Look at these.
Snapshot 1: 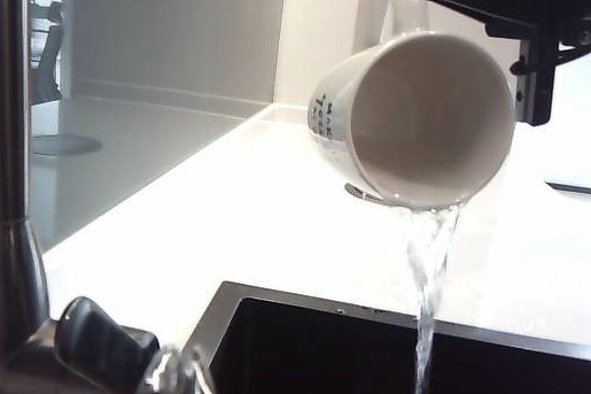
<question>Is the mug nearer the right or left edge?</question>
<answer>Right</answer>
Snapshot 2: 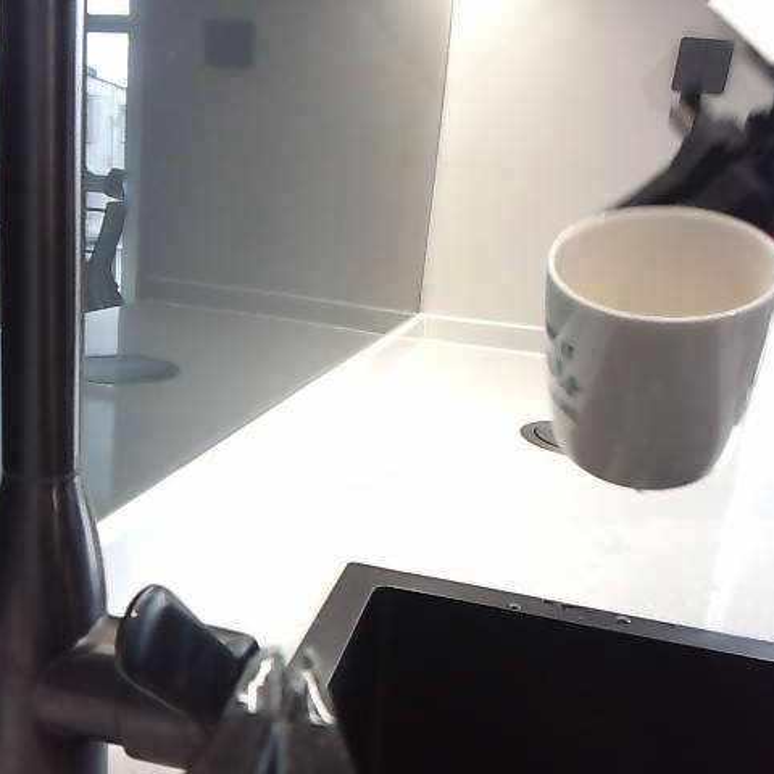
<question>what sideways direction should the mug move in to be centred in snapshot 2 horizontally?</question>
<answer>Left</answer>
